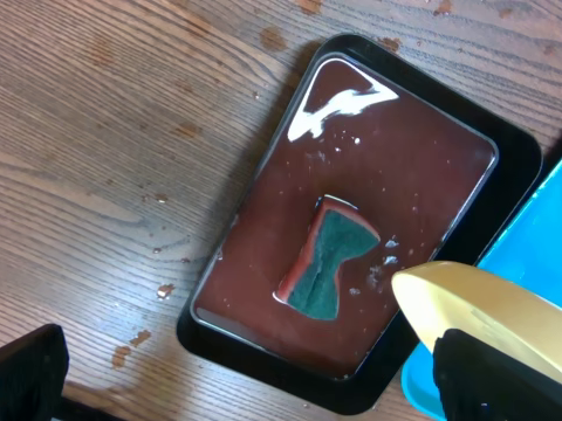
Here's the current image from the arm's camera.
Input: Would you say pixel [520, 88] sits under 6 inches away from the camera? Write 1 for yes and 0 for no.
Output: 0
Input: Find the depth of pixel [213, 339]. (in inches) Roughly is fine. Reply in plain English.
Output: 13 inches, roughly.
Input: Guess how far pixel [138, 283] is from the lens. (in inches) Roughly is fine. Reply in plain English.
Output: Pixel [138, 283] sits about 13 inches away.
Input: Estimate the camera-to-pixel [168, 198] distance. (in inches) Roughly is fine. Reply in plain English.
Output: It's roughly 12 inches from the lens.
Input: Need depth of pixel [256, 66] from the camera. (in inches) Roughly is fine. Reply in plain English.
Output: Pixel [256, 66] sits about 11 inches away.
